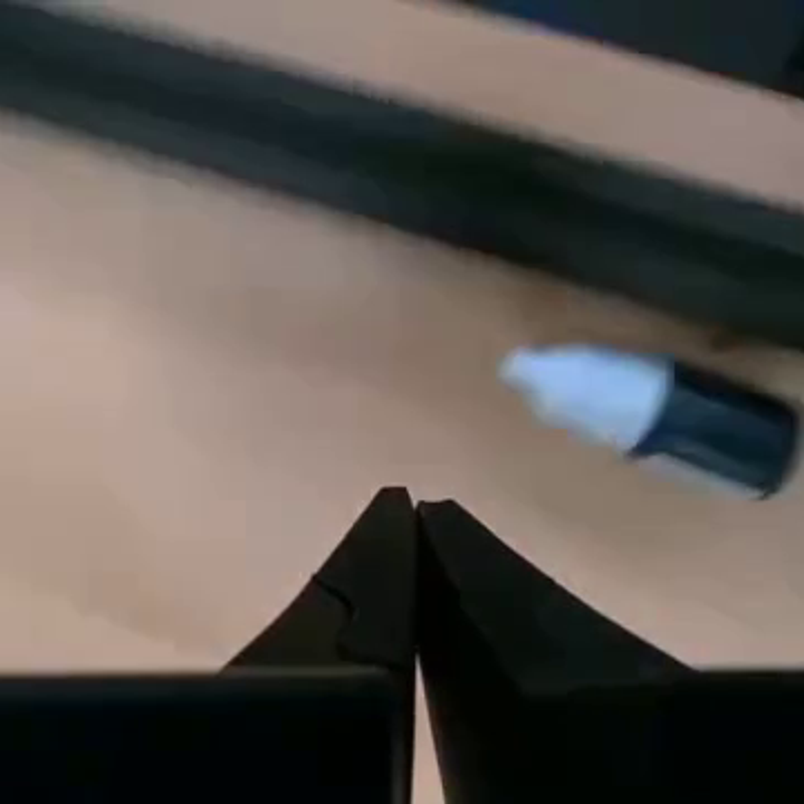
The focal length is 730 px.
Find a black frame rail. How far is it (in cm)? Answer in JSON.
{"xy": [534, 190], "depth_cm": 11.6}
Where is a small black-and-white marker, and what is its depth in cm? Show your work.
Location: (655, 418)
Opposite edges: (502, 359), (799, 453)
Size in the image = √((799 − 502)² + (453 − 359)²) = 312 px
True size ≈ 5.0 cm
Depth = focal length × true size / size in the image = 730 × 5.0 / 312 = 11.7 cm
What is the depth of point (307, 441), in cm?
14.7
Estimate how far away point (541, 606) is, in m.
0.069
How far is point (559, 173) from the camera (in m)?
0.115
